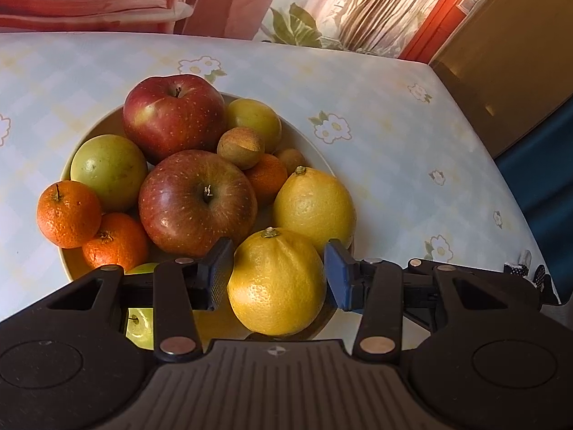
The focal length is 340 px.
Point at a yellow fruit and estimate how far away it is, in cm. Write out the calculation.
Location: (312, 205)
Edge pixels: (282, 186), (353, 233)
Size in the image = √((353 − 282)² + (233 − 186)²) = 85 px
True size ≈ 5.4 cm
Distance from the camera = focal length × true size ÷ size in the image = 340 × 5.4 ÷ 85 = 21.6 cm
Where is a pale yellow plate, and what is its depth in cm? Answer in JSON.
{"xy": [214, 323], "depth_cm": 17.8}
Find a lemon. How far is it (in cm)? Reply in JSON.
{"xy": [277, 285], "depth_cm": 15.0}
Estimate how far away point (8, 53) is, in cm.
22.8
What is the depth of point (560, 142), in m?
0.569
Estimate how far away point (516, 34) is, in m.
0.527
